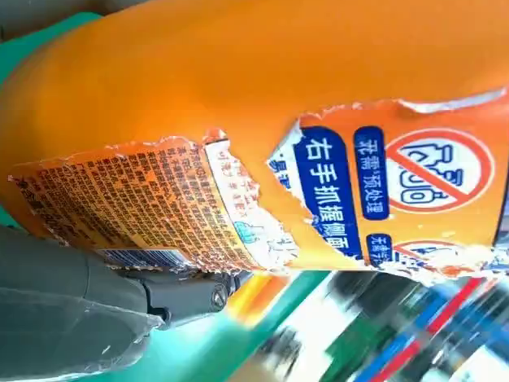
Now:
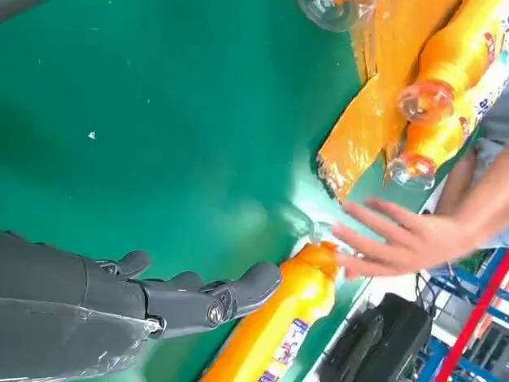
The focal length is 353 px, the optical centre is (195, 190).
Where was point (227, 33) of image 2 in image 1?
out of view
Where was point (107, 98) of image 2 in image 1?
out of view
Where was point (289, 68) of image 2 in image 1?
out of view
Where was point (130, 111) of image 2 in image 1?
out of view
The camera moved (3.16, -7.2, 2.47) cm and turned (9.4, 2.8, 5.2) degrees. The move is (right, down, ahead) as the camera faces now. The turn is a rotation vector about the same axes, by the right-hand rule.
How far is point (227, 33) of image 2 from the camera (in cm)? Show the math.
In image 1: out of view, so can't triangulate
Depth by eye: about 26.4 cm
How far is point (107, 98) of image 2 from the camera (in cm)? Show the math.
In image 1: out of view, so can't triangulate
Depth by eye: about 22.4 cm
